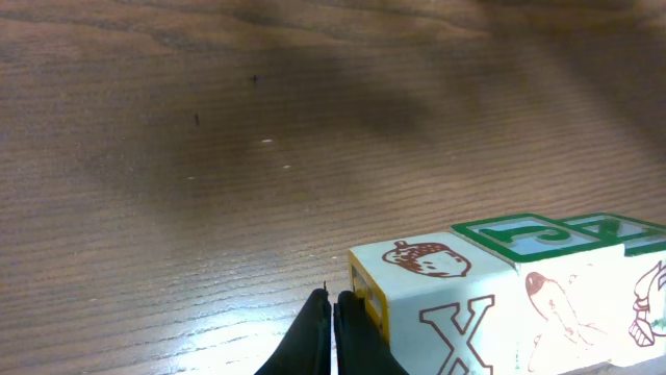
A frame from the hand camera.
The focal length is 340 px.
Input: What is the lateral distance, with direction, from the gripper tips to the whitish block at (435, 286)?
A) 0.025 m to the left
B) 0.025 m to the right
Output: B)
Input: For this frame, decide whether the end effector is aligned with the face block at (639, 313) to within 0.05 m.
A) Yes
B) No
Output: B)
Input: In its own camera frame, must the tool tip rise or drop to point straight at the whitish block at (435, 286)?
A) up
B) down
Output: A)
